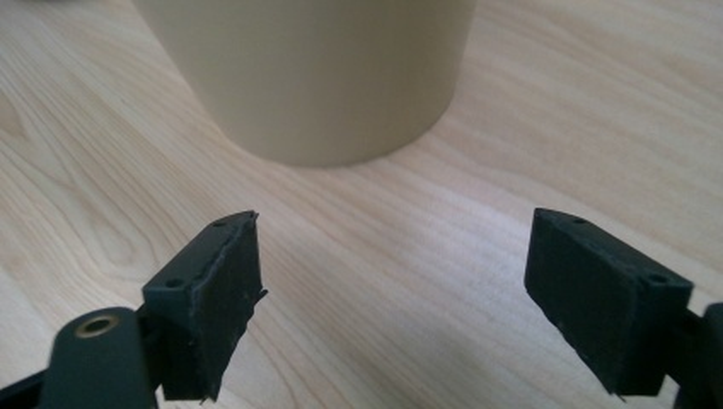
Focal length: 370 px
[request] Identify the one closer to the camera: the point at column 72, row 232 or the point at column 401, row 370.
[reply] the point at column 401, row 370
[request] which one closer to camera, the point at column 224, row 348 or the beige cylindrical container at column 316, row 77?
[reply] the point at column 224, row 348
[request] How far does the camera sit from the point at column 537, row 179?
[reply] approximately 15.9 cm
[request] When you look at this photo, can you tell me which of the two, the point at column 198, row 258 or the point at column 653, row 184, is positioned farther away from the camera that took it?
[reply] the point at column 653, row 184
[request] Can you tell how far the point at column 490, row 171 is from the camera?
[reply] approximately 16.2 cm
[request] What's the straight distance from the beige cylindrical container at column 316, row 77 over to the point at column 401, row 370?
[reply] approximately 10.2 cm
